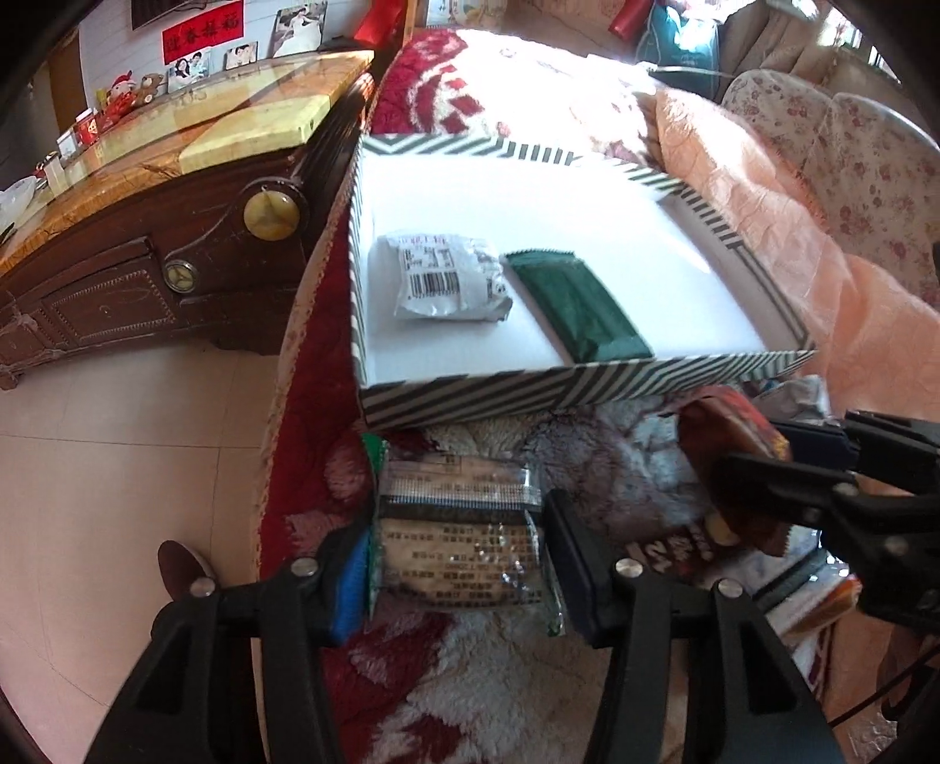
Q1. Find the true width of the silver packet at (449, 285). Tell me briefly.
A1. About 5.0 centimetres across.

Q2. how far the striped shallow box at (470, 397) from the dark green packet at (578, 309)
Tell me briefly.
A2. Estimated: 9.0 centimetres.

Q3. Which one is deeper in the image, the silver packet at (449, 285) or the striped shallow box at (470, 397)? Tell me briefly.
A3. The silver packet is more distant.

